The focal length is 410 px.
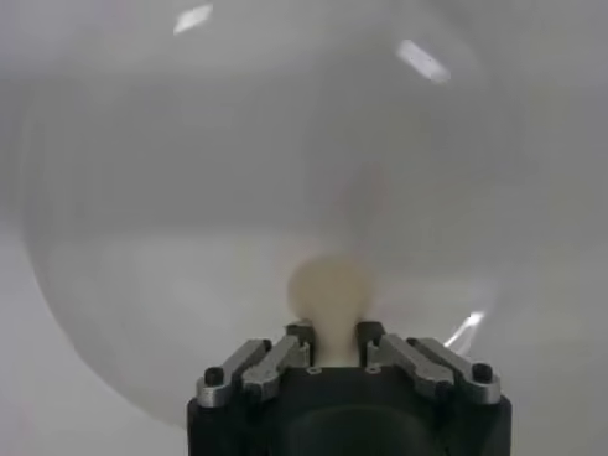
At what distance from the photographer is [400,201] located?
0.923ft

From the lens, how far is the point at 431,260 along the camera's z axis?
285 millimetres

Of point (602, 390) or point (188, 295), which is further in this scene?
point (602, 390)

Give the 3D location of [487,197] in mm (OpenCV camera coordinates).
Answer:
(130, -21, 285)

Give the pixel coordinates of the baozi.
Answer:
(331,289)

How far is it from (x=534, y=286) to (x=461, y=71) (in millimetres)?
167

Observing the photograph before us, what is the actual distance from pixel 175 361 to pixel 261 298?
0.225 feet

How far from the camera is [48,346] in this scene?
26.3 centimetres

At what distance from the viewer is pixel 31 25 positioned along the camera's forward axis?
0.253 metres

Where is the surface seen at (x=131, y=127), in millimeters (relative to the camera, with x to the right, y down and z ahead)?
(-107, -63, 258)

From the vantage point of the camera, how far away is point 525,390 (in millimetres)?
306

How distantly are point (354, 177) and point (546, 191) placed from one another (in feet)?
0.485

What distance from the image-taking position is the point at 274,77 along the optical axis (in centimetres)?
26.4

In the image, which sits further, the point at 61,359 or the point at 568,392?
the point at 568,392

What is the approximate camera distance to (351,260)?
10.97 inches

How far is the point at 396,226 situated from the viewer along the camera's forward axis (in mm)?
282

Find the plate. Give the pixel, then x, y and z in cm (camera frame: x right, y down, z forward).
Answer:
(165, 223), at (-8.9, -0.3, 26.3)

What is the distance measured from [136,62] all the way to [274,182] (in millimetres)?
112

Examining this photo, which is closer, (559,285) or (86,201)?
(86,201)
